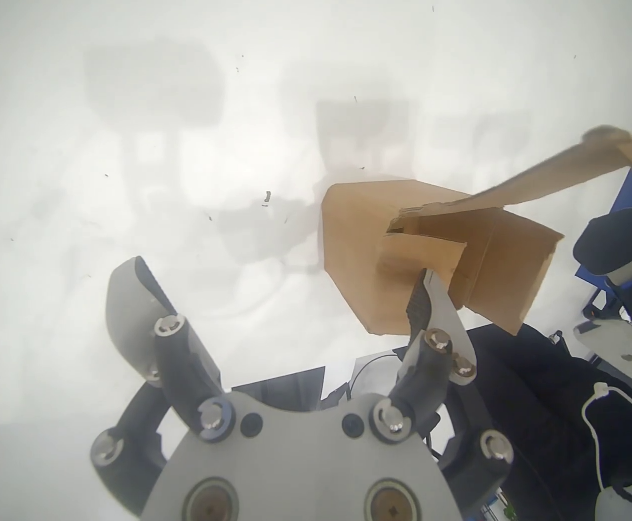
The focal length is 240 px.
Judge whether the surface at (220, 35) lies more than 0.2 m away from the camera. Answer in JSON.
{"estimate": false}
Out of the surface at (456, 157) and the surface at (180, 473), which one is the farther away? Answer in JSON.
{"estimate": "surface at (456, 157)"}
Which is nearer to us in this shot, the surface at (375, 183) or the surface at (380, 247)? Answer in JSON.
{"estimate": "surface at (380, 247)"}
Estimate the camera's range to the surface at (314, 484). In m, please. Round it. Answer in JSON.
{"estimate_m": 0.05}
how far is it the surface at (380, 247) to the surface at (375, 183)
In m, please. Round it. Answer in JSON.
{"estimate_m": 0.09}
Depth of the surface at (255, 240) from the viewer in m? Round it. Answer in JSON.
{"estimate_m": 0.19}
Estimate the true distance between the surface at (456, 157) and the surface at (255, 240). In m, please. Round it. Answer in JSON.
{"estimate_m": 0.19}
